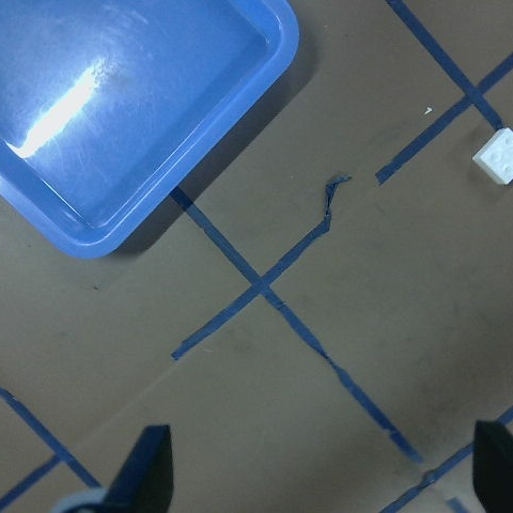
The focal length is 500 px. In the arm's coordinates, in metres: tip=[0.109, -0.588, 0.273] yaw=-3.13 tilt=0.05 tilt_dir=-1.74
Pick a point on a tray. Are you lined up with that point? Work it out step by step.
Tray: pixel (82, 106)
Where the gripper would land: (295, 302)
Error right in the image ≈ -0.175 m
Error up in the image ≈ 0.170 m
Image right, in the arm's axes = (cos(yaw), sin(yaw)) = (cos(-3.13), sin(-3.13)) = (-1.000, -0.012)
Image up, in the arm's axes = (-sin(yaw), cos(yaw)) = (0.012, -1.000)
Move = error right × image right + error up × image up = -0.175 × (-1.000, -0.012) + 0.170 × (0.012, -1.000) = (0.177, -0.168) m
New position = tip + move = (0.109, -0.588) + (0.177, -0.168) = (0.286, -0.756) m
Distance to move = √(0.177² + (-0.168)²) = 0.244 m
Lined up (within 0.02 m)? 0.244 ≥ 0.02, so no
